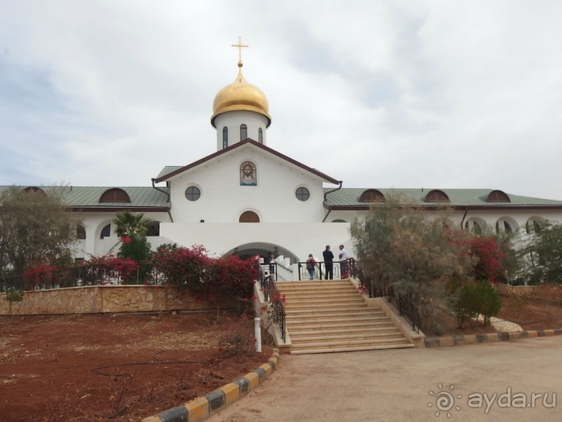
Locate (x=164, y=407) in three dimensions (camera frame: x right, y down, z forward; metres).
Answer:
(-1.26, 2.13, 4.75)

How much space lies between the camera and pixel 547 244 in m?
19.5

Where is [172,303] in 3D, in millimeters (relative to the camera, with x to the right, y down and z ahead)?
(-3482, 2946, 14016)

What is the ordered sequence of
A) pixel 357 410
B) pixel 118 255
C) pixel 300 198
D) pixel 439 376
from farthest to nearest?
1. pixel 300 198
2. pixel 118 255
3. pixel 439 376
4. pixel 357 410

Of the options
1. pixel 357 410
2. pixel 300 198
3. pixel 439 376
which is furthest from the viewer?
pixel 300 198

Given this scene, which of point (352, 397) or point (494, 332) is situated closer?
point (352, 397)

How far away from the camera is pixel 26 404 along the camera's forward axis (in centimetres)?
484

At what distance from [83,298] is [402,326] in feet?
32.1

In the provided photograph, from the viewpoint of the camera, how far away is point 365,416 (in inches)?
190

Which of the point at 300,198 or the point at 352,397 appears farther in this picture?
the point at 300,198

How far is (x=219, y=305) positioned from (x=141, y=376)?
7.70 metres

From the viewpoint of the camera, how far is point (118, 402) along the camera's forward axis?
4.68 meters

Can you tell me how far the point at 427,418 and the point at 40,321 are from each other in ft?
42.7

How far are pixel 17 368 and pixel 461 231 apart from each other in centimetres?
1322

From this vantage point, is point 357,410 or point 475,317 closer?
point 357,410

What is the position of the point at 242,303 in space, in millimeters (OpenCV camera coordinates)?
(-1228, 2946, 14016)

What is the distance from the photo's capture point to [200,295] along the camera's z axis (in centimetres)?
1406

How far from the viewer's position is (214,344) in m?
9.76

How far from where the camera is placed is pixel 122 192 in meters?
24.3

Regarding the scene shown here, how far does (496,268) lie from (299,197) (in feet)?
35.8

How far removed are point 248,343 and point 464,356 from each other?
438 centimetres

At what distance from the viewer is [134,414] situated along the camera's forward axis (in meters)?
4.48

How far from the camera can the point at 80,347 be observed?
32.0 ft
